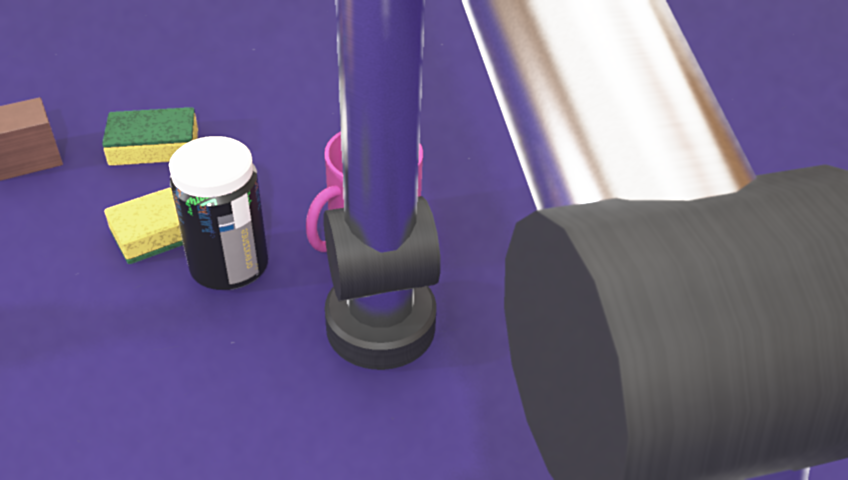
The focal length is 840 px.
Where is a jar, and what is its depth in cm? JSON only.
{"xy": [219, 212], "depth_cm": 71.0}
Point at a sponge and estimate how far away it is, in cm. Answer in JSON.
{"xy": [148, 135], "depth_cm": 90.2}
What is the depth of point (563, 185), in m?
0.22
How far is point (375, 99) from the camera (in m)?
0.55
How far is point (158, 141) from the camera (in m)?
0.90
